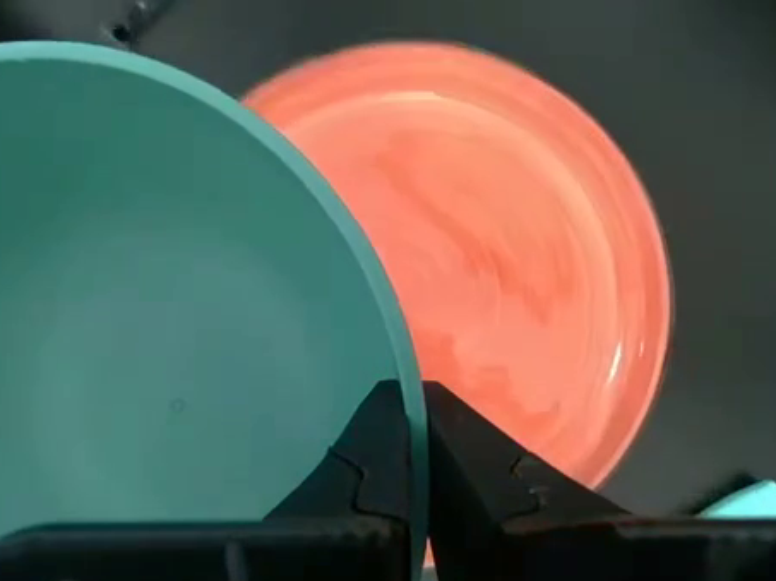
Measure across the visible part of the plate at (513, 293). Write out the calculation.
Actual size ~ 23.8 cm
Edge pixels: (379, 45), (636, 436)
Size in pixels = sqrt((636 - 379)**2 + (436 - 45)**2) = 468 px
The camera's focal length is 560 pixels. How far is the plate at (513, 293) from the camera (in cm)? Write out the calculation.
Distance = focal length * actual size / size in pixels = 560 * 23.8 / 468 = 28.5 cm
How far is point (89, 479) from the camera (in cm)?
14.9
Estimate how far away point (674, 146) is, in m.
0.30
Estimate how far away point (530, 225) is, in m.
0.29
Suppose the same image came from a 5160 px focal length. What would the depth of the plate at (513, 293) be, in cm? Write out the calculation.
Distance = focal length * actual size / size in pixels = 5160 * 23.8 / 468 = 262.4 cm
